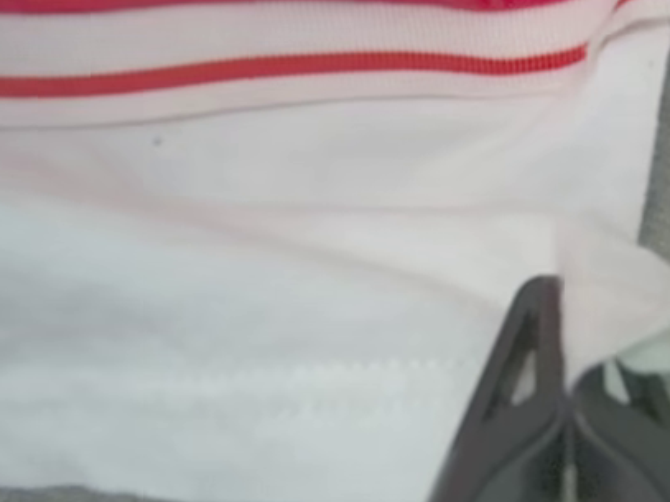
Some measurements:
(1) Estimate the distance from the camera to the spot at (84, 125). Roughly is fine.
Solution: roughly 0.15m
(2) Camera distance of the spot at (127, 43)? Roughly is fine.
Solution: roughly 0.15m
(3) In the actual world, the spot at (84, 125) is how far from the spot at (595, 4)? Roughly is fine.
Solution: roughly 0.09m
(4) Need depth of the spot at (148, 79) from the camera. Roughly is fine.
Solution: roughly 0.15m
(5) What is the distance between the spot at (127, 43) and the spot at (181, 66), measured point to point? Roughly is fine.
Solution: roughly 0.01m
